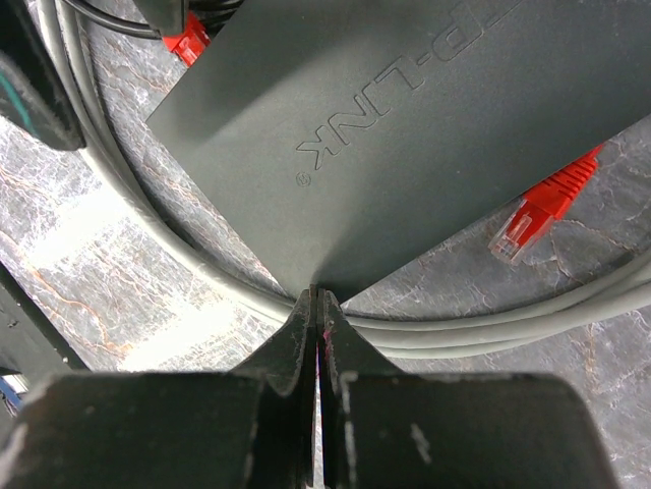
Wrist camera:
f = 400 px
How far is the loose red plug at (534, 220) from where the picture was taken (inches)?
5.5
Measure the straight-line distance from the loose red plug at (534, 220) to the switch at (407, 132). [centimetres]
5.8
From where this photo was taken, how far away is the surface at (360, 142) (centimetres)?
12.8
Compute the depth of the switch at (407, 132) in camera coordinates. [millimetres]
123
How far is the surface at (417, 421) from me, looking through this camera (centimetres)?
3.2
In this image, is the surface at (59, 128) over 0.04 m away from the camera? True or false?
True
